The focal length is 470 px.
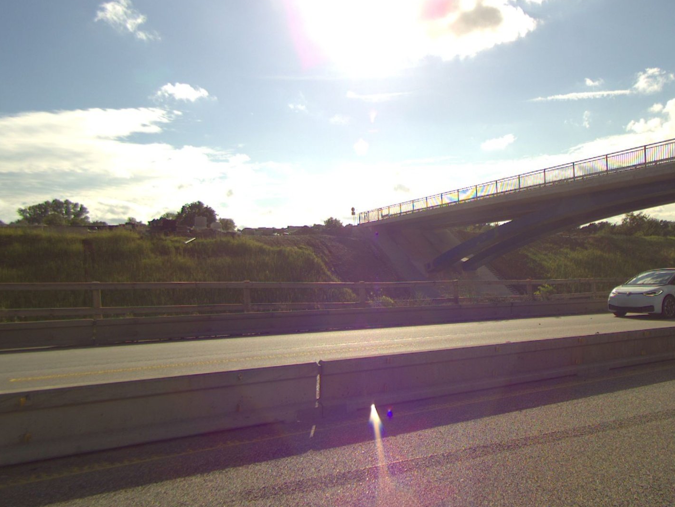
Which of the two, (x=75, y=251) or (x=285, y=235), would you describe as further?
(x=285, y=235)

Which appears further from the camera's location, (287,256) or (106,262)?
(287,256)

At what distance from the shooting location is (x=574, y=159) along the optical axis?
3065 cm

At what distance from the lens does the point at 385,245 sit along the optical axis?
2169 inches

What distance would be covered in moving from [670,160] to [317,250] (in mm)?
33698

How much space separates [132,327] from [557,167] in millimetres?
30273

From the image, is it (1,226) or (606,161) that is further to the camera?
(1,226)

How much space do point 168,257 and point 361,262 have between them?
751 inches

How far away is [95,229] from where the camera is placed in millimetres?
44933

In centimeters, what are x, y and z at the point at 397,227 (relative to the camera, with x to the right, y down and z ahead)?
(768, -310, 5932)

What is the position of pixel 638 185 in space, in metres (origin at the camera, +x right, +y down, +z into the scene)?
(19.60, -4.25, 29.10)

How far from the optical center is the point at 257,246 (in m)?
48.4

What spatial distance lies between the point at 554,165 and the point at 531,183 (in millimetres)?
2404

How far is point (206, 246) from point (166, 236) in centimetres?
386

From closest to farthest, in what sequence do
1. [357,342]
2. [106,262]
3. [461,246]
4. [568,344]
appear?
[568,344] → [357,342] → [106,262] → [461,246]

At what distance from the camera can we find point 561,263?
6162cm

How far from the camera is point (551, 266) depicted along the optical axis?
6014cm

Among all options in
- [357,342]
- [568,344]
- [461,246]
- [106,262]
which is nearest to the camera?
[568,344]

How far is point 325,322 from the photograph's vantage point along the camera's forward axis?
40.5 feet

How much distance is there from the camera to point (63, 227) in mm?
46200

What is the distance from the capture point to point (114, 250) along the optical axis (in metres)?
42.7

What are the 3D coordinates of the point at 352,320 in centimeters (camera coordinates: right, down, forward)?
(43, 172, 1263)

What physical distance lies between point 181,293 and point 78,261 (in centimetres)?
885
